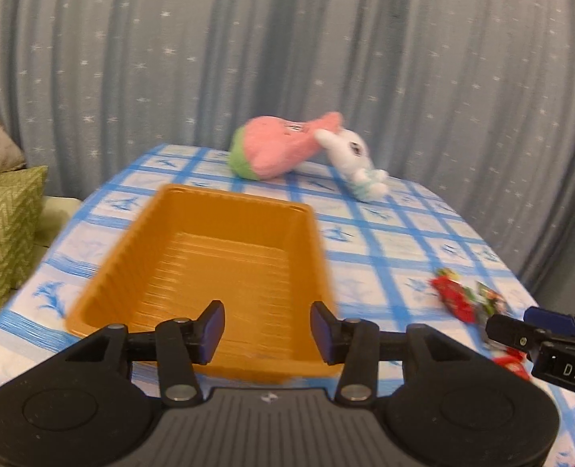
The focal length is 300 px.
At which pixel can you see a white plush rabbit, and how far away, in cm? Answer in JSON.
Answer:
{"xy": [356, 161], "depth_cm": 57.5}

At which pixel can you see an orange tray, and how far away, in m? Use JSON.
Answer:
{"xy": [212, 205], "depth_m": 0.400}

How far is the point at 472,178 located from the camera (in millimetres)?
889

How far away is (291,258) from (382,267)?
0.147m

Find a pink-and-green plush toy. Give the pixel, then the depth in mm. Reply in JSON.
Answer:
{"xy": [272, 147], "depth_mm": 557}

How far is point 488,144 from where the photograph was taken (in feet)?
2.711

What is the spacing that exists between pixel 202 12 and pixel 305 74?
1.085 ft

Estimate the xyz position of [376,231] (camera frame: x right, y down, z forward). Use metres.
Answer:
(0.162, -0.004, 0.529)

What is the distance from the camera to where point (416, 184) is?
85.3 centimetres

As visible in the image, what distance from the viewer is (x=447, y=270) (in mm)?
446

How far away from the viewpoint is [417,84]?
773 mm

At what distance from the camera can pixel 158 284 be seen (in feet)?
1.040

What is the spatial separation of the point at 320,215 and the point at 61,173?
93.9 centimetres

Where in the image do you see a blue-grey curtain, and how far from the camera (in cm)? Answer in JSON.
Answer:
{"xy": [276, 53], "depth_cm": 74.4}

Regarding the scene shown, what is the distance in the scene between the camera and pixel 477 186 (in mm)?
958

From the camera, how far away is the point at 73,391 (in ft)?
0.159

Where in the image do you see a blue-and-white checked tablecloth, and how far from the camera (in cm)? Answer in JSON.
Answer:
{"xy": [396, 245], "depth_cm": 49.8}

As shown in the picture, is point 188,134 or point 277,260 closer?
point 277,260

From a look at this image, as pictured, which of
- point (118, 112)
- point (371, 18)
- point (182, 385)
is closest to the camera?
point (182, 385)

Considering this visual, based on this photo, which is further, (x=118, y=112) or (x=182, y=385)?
(x=118, y=112)

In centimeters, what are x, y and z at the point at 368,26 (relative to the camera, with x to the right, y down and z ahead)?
(22.9, -55.4, 64.3)

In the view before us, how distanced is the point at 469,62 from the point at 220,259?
37.32 inches
